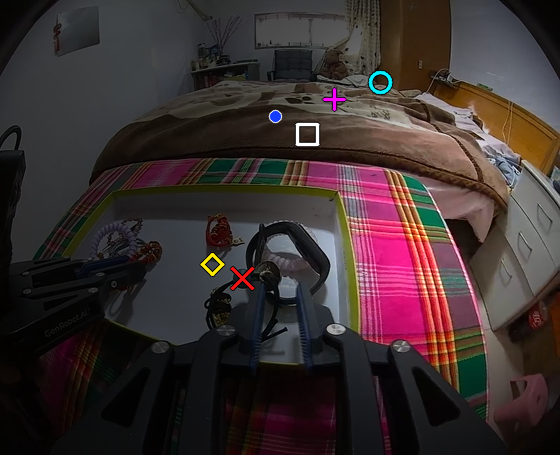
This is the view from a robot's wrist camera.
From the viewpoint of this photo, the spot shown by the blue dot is 26.0 inches away.
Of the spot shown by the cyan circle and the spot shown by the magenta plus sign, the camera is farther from the spot shown by the cyan circle.
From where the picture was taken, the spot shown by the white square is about 22.5 inches away.
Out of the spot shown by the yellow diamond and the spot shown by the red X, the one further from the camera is the spot shown by the yellow diamond.
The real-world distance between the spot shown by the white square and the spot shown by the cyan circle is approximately 87.4 inches.
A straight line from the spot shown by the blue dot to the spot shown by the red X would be 26.7 inches long.
